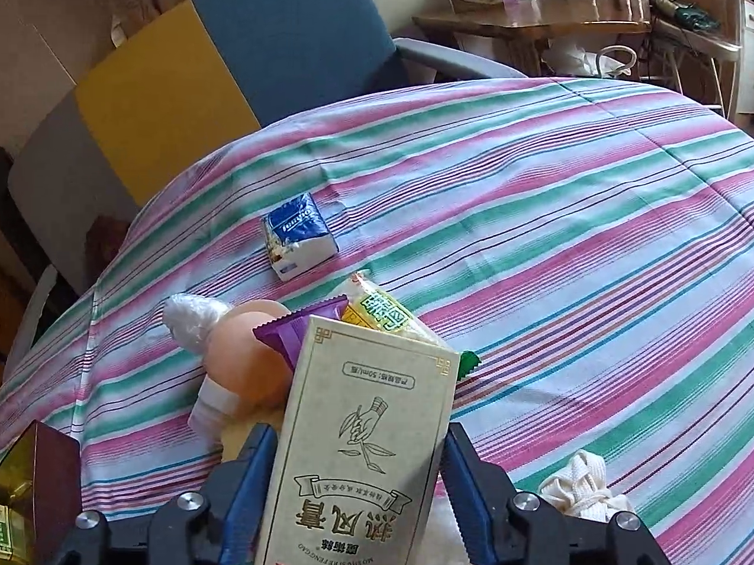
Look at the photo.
Q: If the image were displayed upside down on a monitor, which of the blue tissue pack near 297,234 or the peach ball would a viewer see further up the screen?
A: The peach ball.
Q: To pass between the yellow snack pack near 383,317 and the peach ball without going around either, which side of the peach ball should the fingers skim past, right or left?
A: Right.
Q: If the peach ball started tipping sideways toward the yellow snack pack near 383,317, which side of the peach ball, right or left as the camera sees it, would need a brace?
A: Right.
